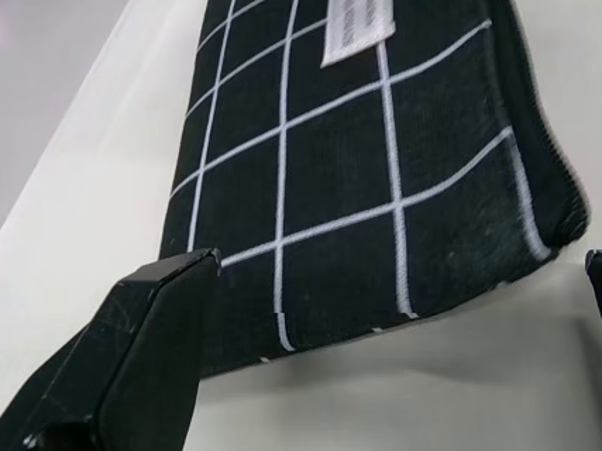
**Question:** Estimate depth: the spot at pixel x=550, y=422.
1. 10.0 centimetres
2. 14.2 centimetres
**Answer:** 1.

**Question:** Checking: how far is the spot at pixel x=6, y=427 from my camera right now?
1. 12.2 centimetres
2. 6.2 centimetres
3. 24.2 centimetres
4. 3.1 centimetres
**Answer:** 2.

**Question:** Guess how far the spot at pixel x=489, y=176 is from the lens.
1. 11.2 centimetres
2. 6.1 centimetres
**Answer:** 1.

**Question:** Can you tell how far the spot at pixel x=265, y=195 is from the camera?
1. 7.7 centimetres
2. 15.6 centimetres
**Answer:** 2.

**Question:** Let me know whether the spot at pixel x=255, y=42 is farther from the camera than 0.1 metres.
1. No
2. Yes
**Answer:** 2.

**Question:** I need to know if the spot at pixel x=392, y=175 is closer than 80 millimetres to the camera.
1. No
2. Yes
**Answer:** 1.

